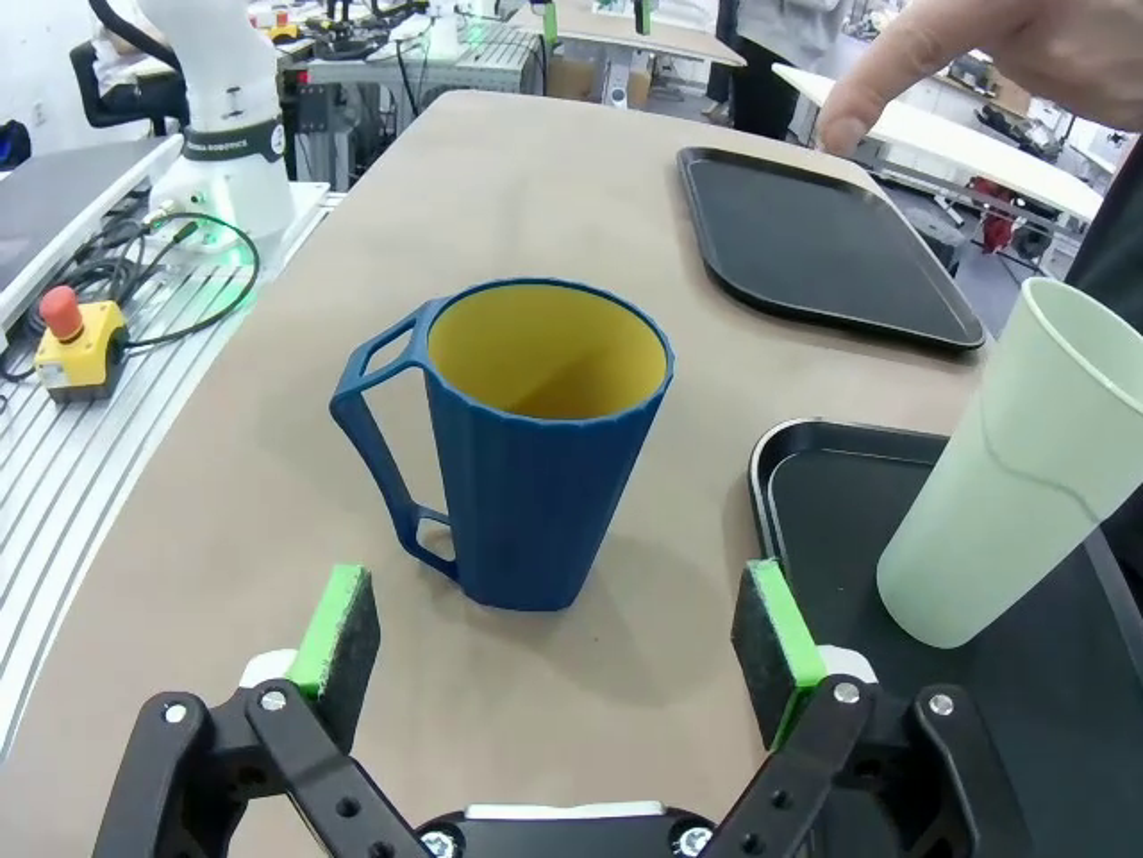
Using the camera axes x forward, y right, z up, what are the x, y, z coordinates of the blue mug in cm?
=> (24.5, -1.0, 2.7)
